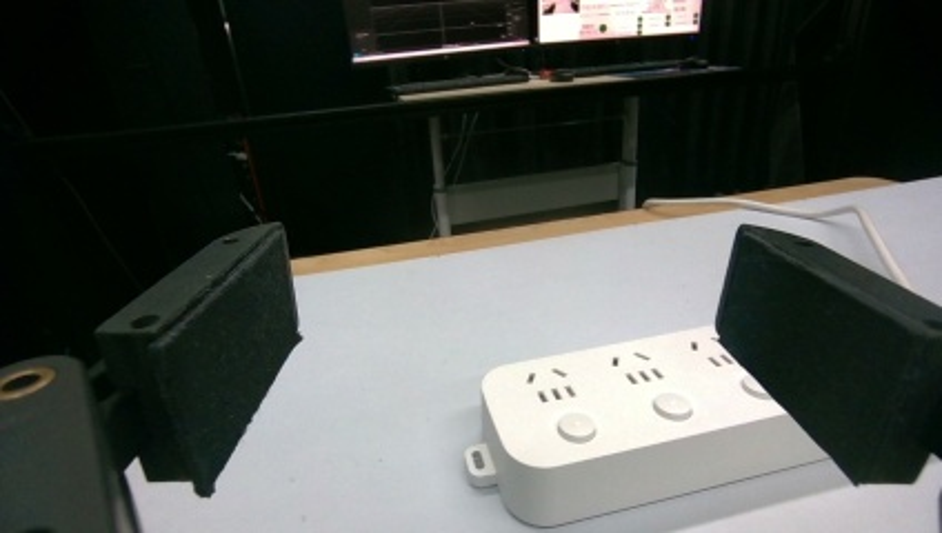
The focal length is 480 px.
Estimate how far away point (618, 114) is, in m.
2.16
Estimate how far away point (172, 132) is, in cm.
103.2
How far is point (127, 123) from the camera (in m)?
1.18
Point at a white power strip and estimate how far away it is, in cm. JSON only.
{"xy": [636, 423], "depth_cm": 19.2}
